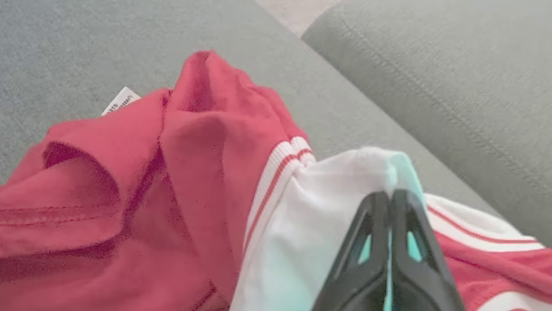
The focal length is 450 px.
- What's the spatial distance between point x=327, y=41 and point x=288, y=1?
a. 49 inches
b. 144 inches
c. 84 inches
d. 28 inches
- d
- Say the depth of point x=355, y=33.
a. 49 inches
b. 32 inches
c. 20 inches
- c
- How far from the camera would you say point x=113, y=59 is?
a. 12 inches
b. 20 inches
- a
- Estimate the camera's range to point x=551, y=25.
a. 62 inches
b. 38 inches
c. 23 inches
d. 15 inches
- c
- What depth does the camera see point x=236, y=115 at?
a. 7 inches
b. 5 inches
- a
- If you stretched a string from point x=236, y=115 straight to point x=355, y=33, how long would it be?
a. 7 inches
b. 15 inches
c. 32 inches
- b
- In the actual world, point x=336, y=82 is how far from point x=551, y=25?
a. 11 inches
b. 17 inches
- b
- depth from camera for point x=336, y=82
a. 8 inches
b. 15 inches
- b
